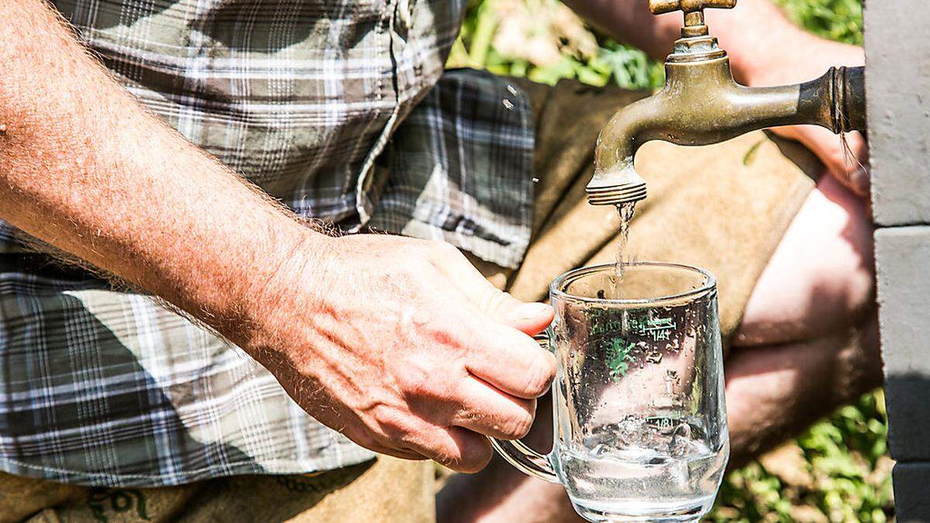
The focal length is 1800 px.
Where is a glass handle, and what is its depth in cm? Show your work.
Location: (524, 452)
Edge pixels: (525, 473), (536, 336)
Size in pixels = sqrt((536 - 525)^2 + (473 - 336)^2) = 137 px
True size ≈ 6.3 cm
Depth = focal length * true size / size in pixels = 1800 * 6.3 / 137 = 82.8 cm
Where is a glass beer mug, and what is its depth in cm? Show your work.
Location: (633, 394)
Edge pixels: (629, 519), (638, 264)
Size in pixels = sqrt((638 - 629)^2 + (519 - 264)^2) = 255 px
True size ≈ 11.0 cm
Depth = focal length * true size / size in pixels = 1800 * 11.0 / 255 = 77.6 cm
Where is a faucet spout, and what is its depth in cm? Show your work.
Location: (715, 117)
Edge pixels: (598, 148), (863, 78)
Size in pixels = sqrt((863 - 598)^2 + (148 - 78)^2) = 274 px
True size ≈ 11.5 cm
Depth = focal length * true size / size in pixels = 1800 * 11.5 / 274 = 75.5 cm
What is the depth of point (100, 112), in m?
0.787
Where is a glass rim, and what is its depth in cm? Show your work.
Location: (638, 301)
Edge pixels: (549, 286), (716, 282)
Size in pixels = sqrt((716 - 549)^2 + (286 - 282)^2) = 167 px
True size ≈ 7.2 cm
Depth = focal length * true size / size in pixels = 1800 * 7.2 / 167 = 77.6 cm
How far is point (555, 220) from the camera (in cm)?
104.3
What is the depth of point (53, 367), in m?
0.900
